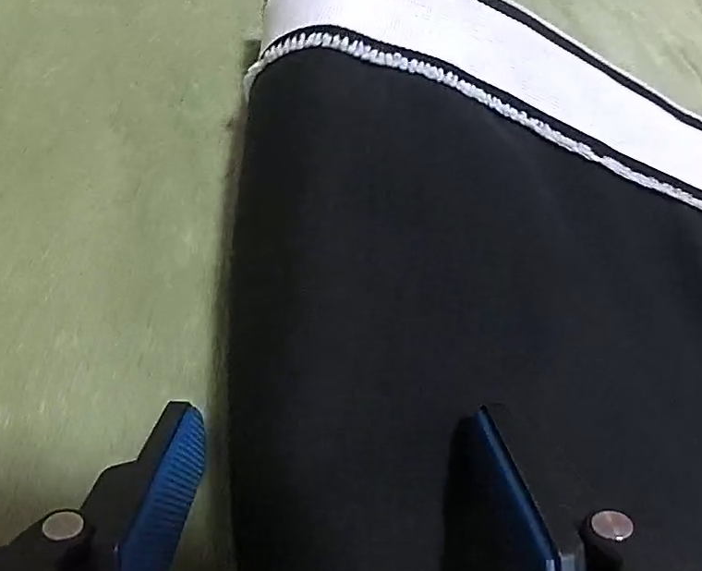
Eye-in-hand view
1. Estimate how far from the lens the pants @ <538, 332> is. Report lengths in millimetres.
134
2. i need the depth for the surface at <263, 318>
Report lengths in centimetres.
11.5
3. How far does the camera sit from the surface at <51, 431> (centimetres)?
10.4
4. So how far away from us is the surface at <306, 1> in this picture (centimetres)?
14.1
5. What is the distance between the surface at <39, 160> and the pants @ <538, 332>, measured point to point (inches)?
5.3
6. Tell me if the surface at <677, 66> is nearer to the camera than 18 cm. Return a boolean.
False
